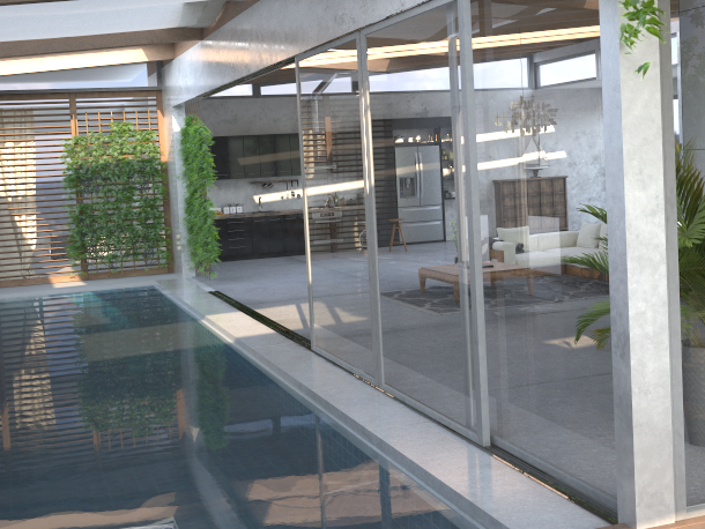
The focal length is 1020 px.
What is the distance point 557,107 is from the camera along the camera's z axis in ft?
17.0

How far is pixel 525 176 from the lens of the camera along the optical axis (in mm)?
5560

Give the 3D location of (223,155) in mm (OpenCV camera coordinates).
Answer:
(-2375, -2017, 18901)

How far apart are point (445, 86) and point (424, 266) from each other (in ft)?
4.10

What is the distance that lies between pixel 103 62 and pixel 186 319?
5.08 metres

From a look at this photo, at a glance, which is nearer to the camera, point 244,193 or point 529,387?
point 529,387

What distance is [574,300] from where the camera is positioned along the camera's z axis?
5180 mm

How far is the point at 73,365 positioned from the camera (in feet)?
32.5

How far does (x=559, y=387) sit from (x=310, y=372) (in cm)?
357

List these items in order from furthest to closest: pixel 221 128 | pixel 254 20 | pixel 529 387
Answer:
pixel 221 128 > pixel 254 20 > pixel 529 387

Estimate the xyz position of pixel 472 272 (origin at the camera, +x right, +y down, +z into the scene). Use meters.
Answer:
(0.71, 0.04, 6.10)

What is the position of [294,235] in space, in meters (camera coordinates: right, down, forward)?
(-1.09, -0.55, 19.18)

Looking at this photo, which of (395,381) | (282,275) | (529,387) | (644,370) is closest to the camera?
(644,370)

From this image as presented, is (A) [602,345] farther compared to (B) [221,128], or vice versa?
(B) [221,128]

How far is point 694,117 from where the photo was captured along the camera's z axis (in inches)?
183

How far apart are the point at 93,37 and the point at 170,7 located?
67.7 inches

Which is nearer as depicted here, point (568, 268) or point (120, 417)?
point (568, 268)

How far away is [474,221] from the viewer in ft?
19.8

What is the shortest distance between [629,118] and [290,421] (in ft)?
12.3

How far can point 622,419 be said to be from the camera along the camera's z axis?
185 inches

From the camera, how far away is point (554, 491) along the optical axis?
17.5 ft

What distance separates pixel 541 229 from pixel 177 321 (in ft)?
24.9

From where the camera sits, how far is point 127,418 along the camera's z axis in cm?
768
